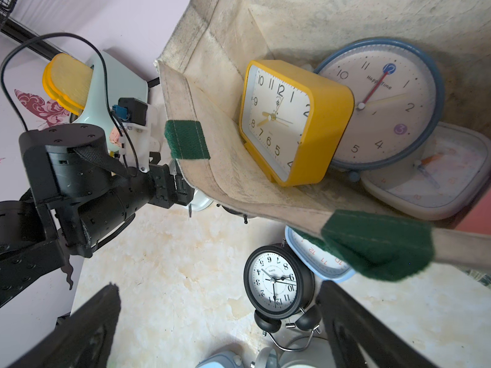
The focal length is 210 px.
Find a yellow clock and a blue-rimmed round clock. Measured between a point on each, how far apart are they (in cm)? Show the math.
Yellow clock: pixel (297, 108), depth ~ 19.6 cm
Blue-rimmed round clock: pixel (391, 77), depth ~ 20.9 cm
Gap in the image plane ~ 10.6 cm
Depth gap = 20.9 - 19.6 = 1.3 cm
Total distance = sqrt(gap in the image plane**2 + depth gap**2) = sqrt(10.6**2 + 1.3**2) = 10.7 cm
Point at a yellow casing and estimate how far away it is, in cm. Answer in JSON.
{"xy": [330, 95], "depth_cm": 17.6}
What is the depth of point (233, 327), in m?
0.332
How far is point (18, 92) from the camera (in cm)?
57.5
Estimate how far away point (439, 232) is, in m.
0.085
